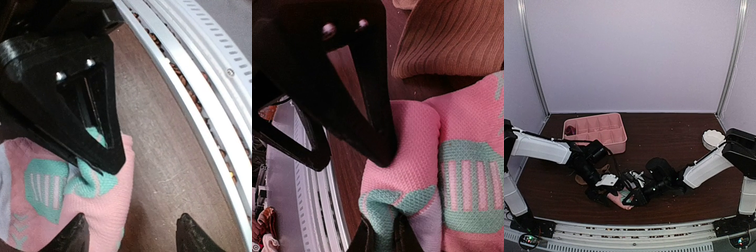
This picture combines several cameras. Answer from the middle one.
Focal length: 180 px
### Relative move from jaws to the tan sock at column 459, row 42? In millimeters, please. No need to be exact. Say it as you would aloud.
forty-four millimetres to the right, then ninety-five millimetres up, then forty-three millimetres forward

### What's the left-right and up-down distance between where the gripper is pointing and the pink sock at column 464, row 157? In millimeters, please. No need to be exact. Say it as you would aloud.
thirty-six millimetres to the right, then forty-three millimetres up

